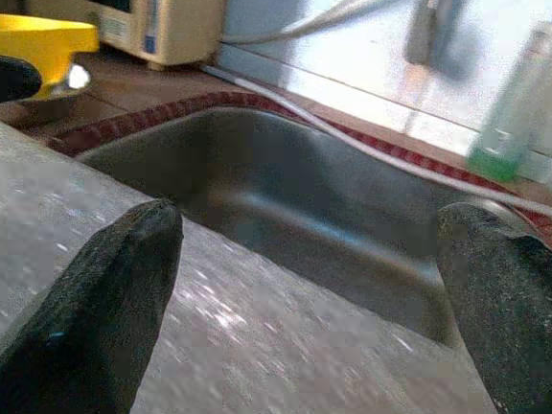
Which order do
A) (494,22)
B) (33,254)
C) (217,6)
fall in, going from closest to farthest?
1. (33,254)
2. (494,22)
3. (217,6)

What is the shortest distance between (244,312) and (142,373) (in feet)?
0.254

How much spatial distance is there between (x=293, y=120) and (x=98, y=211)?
0.350m

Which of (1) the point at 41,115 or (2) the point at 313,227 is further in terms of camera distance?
(2) the point at 313,227

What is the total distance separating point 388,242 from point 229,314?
385mm

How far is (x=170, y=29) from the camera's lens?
1.449ft

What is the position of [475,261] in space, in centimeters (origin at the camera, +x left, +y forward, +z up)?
(-4.4, 8.4, -1.2)

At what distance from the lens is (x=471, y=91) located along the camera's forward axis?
0.476m

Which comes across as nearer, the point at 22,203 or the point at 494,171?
the point at 22,203

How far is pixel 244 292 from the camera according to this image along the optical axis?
161 millimetres

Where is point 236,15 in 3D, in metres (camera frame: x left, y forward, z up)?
(0.057, 0.558, 0.277)

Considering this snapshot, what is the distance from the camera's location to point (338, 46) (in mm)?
519

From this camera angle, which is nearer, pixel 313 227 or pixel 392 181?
pixel 392 181

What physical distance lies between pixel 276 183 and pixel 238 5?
262mm

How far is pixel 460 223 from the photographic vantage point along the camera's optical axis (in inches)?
3.59

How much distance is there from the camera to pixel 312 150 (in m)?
0.493

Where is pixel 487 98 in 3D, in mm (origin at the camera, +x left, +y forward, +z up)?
(-263, 472, 135)

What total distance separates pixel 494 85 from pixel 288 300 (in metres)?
0.440

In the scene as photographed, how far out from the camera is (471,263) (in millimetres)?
85

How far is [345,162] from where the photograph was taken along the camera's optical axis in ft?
1.575

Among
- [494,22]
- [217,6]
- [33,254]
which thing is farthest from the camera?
[217,6]

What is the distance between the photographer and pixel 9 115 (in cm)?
27.5

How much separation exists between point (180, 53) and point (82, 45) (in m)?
0.165
